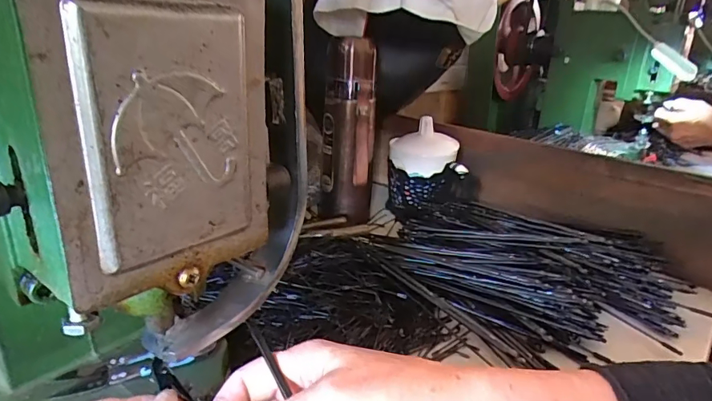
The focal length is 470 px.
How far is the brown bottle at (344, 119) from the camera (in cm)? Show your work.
Edge pixels: (356, 37), (348, 225)
Physical size ≈ 23.4 cm
Size in pixels = √((356 − 348)² + (225 − 37)²) = 188 px
Depth = focal length × physical size ÷ size in pixels = 470 × 23.4 ÷ 188 = 58.5 cm
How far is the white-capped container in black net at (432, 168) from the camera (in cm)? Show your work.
Edge pixels: (426, 115), (426, 213)
Physical size ≈ 13.2 cm
Size in pixels = 213 − 115 = 98 px
Depth = focal length × physical size ÷ size in pixels = 470 × 13.2 ÷ 98 = 63.3 cm
